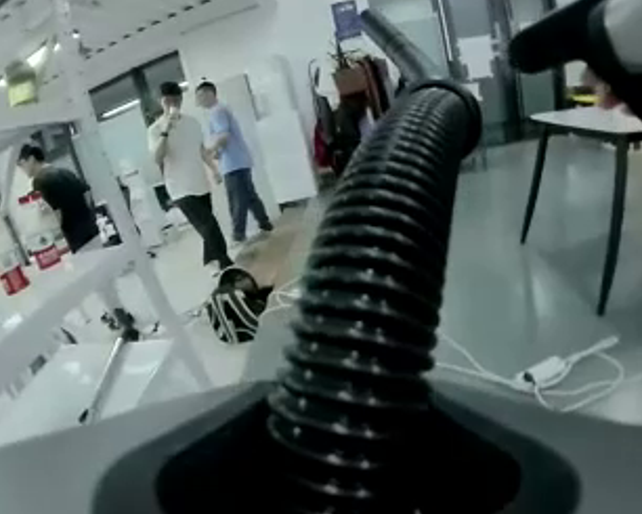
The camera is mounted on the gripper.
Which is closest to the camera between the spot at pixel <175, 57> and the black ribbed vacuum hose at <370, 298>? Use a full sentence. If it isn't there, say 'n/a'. Measured from the camera, the closer of the spot at pixel <175, 57> and the black ribbed vacuum hose at <370, 298> is the black ribbed vacuum hose at <370, 298>.
